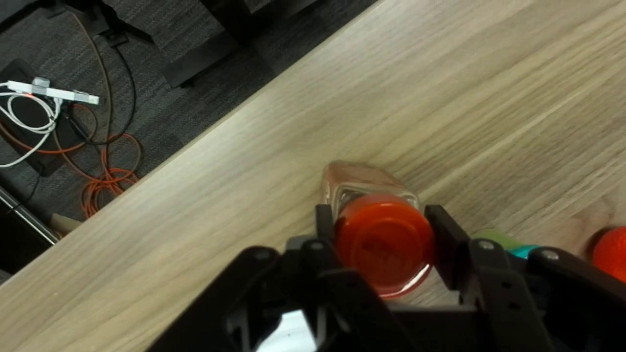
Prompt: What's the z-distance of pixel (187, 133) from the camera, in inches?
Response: 50

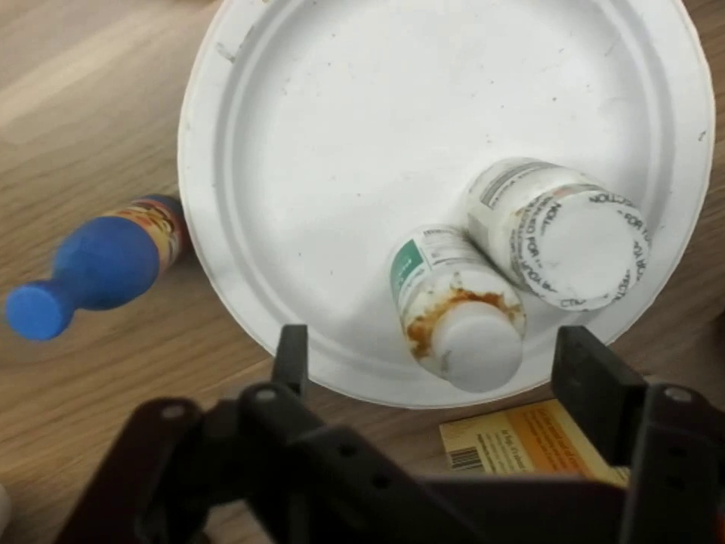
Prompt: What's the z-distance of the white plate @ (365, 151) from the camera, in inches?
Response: 10

